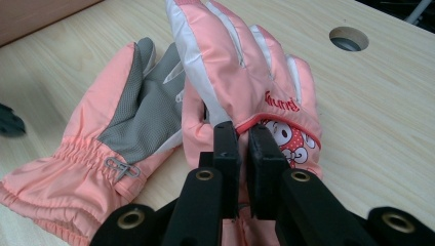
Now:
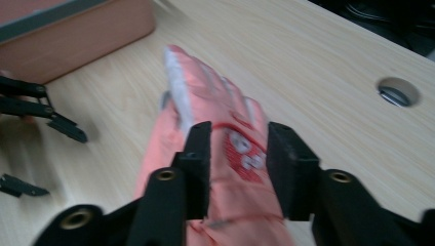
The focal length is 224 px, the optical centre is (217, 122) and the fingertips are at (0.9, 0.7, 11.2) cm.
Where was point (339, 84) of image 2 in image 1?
[295, 36]
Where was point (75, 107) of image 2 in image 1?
[28, 70]
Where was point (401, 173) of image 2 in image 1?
[349, 107]
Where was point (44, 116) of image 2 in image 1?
out of view
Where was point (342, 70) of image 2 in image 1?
[298, 23]
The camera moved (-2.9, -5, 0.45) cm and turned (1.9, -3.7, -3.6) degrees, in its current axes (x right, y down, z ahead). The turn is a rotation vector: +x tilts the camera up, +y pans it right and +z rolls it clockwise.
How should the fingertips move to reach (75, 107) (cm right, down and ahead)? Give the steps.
Match in image 1: (28, 70)
Lens distortion: small
Without the rotation = (28, 70) rotated by (-1.9, 3.7, 3.6) degrees = (56, 69)
Parallax in y = 69 − 107 = -38 px
Pixels from centre = 69 − 122 = -53 px
Depth = (focal length × move down − pixels from centre × move ahead) / parallax = (224 × (-5) − (-53) × 0.45) / (-38) = (-1120 − (-23.85)) / (-38) = -1096.15 / (-38) = 28.8 cm
Right of the camera ≈ -18.4 cm
Down from the camera ≈ -2.1 cm
From the fingertips = (right, down, depth) − fingertips = (-18.4, -2.1, 28.8) − (0.9, 0.7, 11.2) = (-19.3, -2.8, 17.6) cm
Would the fingertips close on that exact spot? no
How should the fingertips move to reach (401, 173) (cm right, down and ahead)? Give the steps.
Match in image 1: (349, 107)
Lens distortion: small
Without the rotation = (349, 107) rotated by (-1.9, 3.7, 3.6) degrees = (370, 123)
Parallax in y = 123 − 173 = -50 px
Pixels from centre = 123 − 122 = 1 px
Depth = (focal length × move down − pixels from centre × move ahead) / parallax = (224 × (-5) − 1 × 0.45) / (-50) = (-1120 − 0.45) / (-50) = -1120.45 / (-50) = 22.4 cm
Right of the camera ≈ 18.7 cm
Down from the camera ≈ 5.2 cm
From the fingertips = (right, down, depth) − fingertips = (18.7, 5.2, 22.4) − (0.9, 0.7, 11.2) = (17.8, 4.5, 11.2) cm
Would the fingertips close on that exact spot? no
